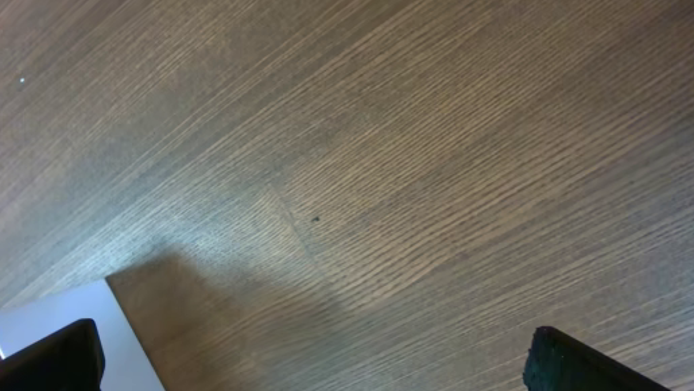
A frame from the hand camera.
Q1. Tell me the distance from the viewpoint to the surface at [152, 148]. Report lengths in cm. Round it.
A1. Roughly 31 cm from the viewpoint.

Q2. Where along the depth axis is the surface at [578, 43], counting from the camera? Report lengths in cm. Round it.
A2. It's roughly 24 cm from the lens.

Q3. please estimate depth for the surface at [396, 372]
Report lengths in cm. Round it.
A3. About 28 cm from the camera.

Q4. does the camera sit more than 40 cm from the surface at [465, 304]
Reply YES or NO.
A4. NO.

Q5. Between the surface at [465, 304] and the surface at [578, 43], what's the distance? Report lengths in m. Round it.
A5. Estimated: 0.16 m.

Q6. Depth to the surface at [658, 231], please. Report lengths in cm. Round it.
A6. Roughly 24 cm from the viewpoint.

